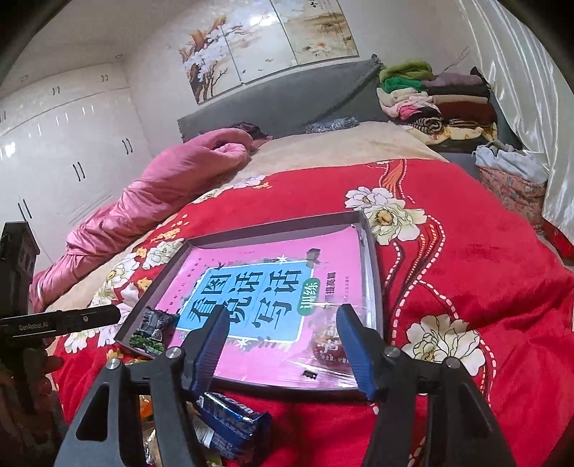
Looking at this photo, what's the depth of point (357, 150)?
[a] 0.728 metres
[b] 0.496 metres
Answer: [a] 0.728 metres
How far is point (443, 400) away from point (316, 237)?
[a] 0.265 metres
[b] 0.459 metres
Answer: [a] 0.265 metres
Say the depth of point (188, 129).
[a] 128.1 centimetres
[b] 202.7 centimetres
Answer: [b] 202.7 centimetres
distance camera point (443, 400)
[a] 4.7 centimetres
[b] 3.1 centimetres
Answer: [a] 4.7 centimetres
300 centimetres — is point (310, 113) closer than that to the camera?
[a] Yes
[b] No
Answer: [a] Yes
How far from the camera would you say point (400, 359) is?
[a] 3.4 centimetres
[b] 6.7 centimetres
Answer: [b] 6.7 centimetres
